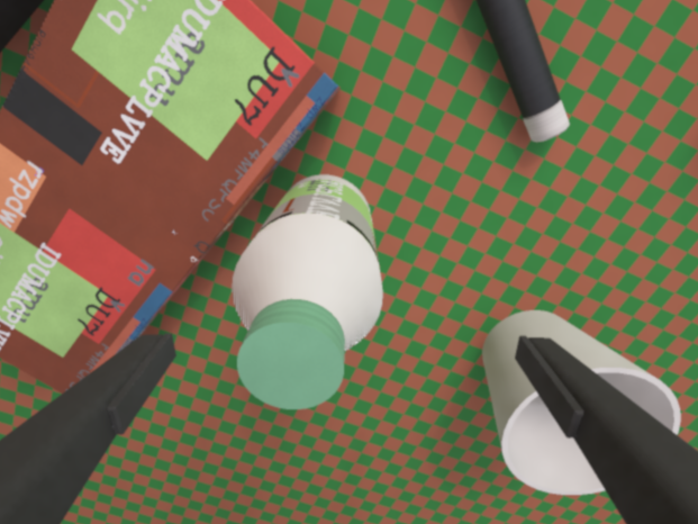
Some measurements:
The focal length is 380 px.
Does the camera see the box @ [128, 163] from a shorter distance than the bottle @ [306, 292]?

no

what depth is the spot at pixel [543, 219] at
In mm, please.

approximately 232 mm

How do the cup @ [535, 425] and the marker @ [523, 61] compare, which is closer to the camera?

the marker

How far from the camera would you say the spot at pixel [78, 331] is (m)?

approximately 0.227 m

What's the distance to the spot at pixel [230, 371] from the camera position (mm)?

approximately 280 mm

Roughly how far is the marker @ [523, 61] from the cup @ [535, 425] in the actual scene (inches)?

approximately 8.6 in

